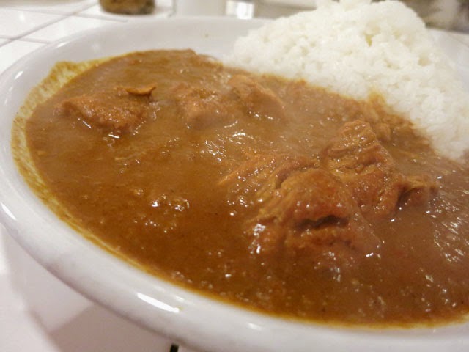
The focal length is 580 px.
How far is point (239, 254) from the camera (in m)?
0.201
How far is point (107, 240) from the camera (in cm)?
19.8
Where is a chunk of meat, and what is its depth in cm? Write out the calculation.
Location: (311, 217)
Edges: (256, 217), (363, 217)
Size in pixels = 363 − 256 = 107 px
Physical size ≈ 3.8 cm
Depth = focal length × physical size ÷ size in pixels = 580 × 3.8 ÷ 107 = 20.6 cm
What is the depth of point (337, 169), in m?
0.247
